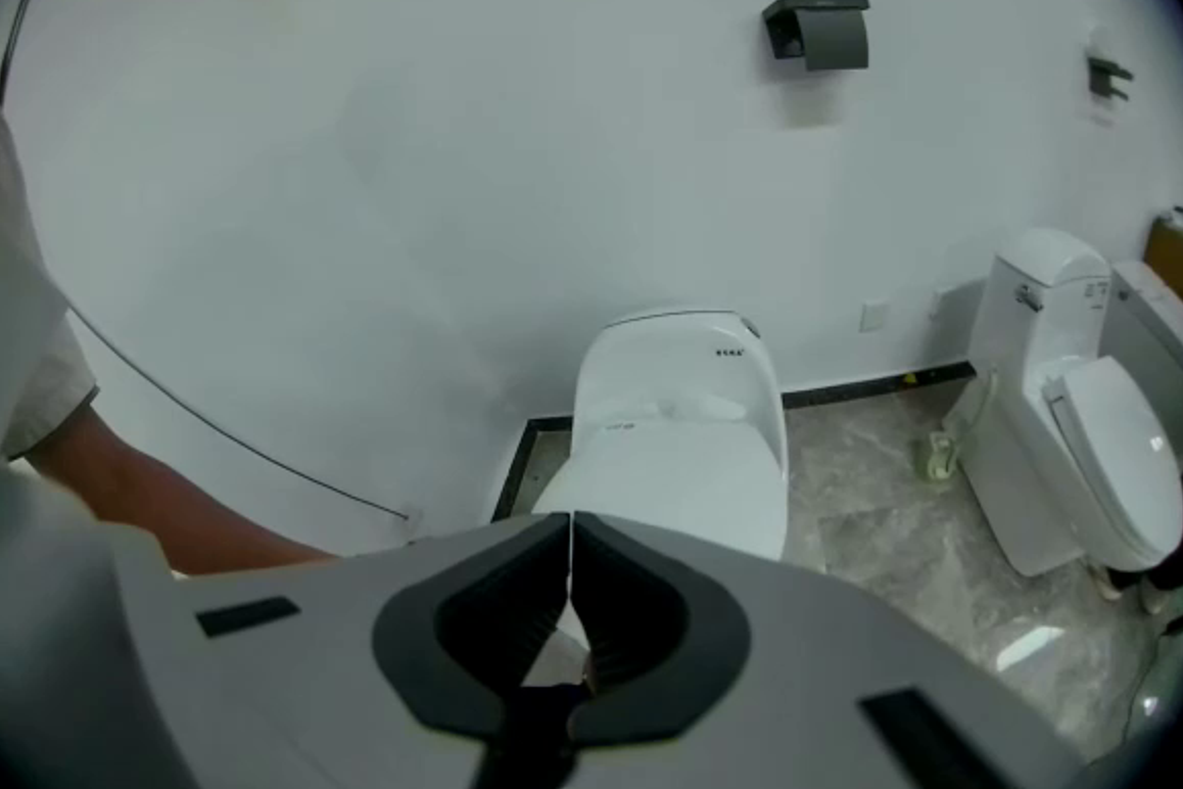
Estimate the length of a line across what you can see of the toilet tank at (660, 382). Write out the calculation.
True size: about 37.8 cm
Endpoints: (578, 376), (778, 391)
Size in pixels = sqrt((778 - 578)^2 + (391 - 376)^2) = 201 px
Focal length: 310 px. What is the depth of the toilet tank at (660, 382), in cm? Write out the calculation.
Depth = focal length * true size / size in pixels = 310 * 37.8 / 201 = 58.3 cm
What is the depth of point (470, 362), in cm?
104.7
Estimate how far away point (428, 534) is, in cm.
76.4
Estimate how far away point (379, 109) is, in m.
0.565
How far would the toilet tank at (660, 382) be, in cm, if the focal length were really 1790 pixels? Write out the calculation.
Depth = focal length * true size / size in pixels = 1790 * 37.8 / 201 = 336.6 cm
